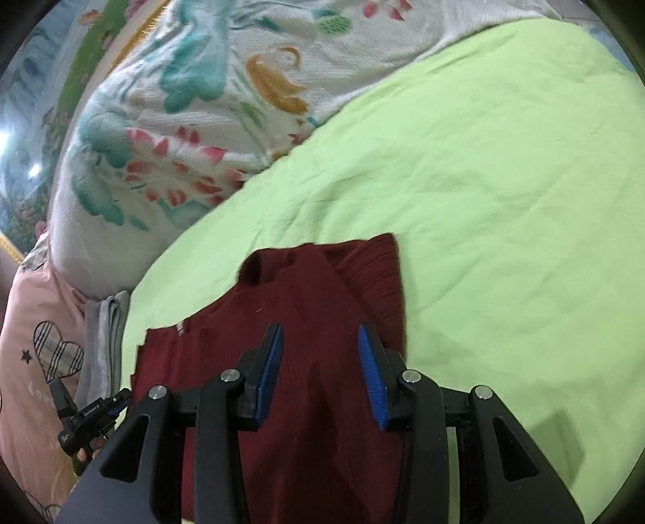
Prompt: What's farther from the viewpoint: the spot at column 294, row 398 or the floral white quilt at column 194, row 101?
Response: The floral white quilt at column 194, row 101

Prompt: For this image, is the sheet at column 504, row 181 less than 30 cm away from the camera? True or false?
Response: True

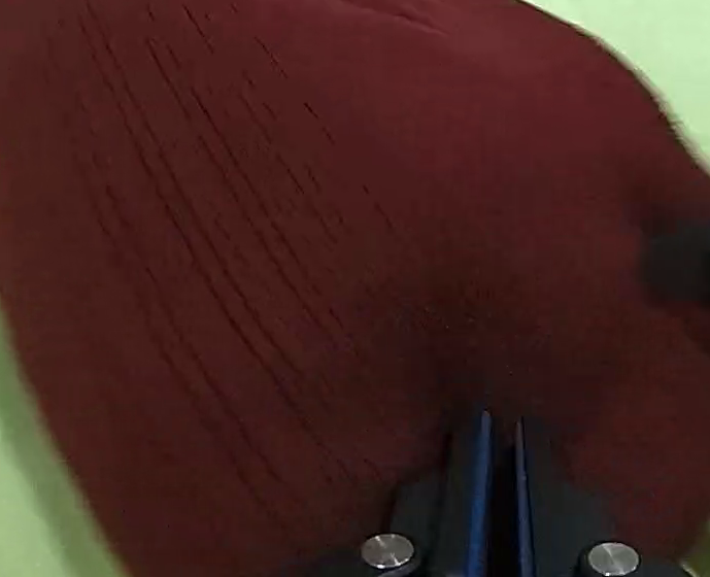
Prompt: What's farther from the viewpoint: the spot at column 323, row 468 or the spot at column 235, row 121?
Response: The spot at column 235, row 121

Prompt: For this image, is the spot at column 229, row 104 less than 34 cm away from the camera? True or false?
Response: True

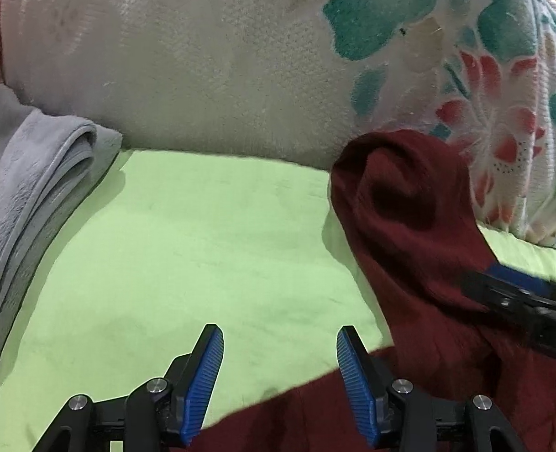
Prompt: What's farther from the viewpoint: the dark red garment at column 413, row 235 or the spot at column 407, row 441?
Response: The dark red garment at column 413, row 235

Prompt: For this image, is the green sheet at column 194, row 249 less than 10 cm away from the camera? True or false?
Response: False

